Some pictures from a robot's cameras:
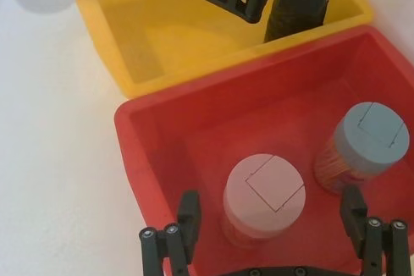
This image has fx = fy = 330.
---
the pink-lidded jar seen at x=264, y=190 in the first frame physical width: 4.8 cm.
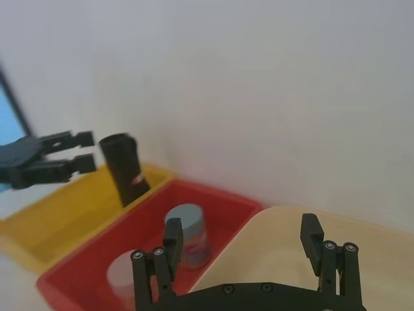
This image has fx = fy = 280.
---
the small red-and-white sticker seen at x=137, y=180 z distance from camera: 44.8 cm.
